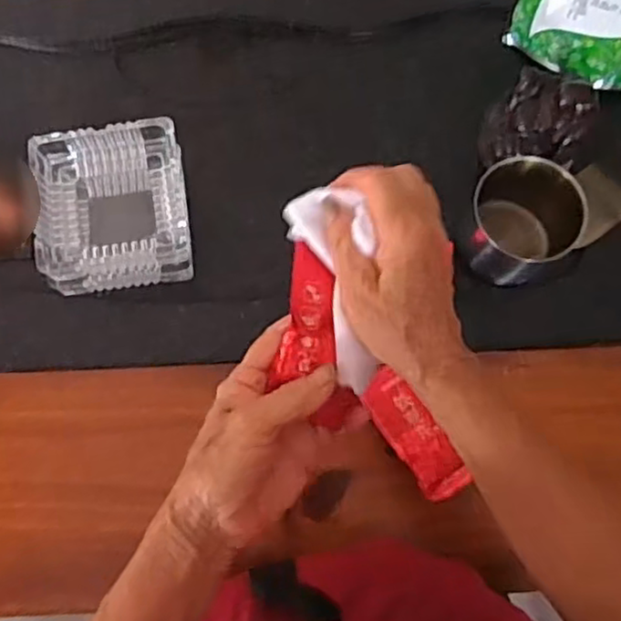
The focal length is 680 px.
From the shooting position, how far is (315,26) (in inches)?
26.88

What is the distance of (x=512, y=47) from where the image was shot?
0.66 meters

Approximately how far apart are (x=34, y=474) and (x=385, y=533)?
0.934ft

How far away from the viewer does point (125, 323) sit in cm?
59.2

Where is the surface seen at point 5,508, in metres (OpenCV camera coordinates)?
(-0.246, 0.158, 0.540)

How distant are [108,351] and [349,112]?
1.038 ft

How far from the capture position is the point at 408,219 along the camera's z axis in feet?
1.17

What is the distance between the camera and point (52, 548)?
1.727 ft

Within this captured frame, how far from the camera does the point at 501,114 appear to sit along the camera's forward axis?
0.62m

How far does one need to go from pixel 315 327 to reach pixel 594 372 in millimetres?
323

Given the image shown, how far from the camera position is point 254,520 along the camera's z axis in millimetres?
367

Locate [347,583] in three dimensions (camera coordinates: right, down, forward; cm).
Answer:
(2.3, 18.1, 45.9)

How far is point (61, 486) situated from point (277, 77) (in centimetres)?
41.0

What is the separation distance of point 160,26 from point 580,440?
54.5cm

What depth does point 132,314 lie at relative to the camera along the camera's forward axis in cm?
59.4

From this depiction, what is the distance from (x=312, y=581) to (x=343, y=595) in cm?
2.9

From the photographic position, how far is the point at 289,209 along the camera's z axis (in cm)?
40.0

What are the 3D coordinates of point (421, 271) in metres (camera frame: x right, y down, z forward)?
(0.056, -0.020, 0.355)
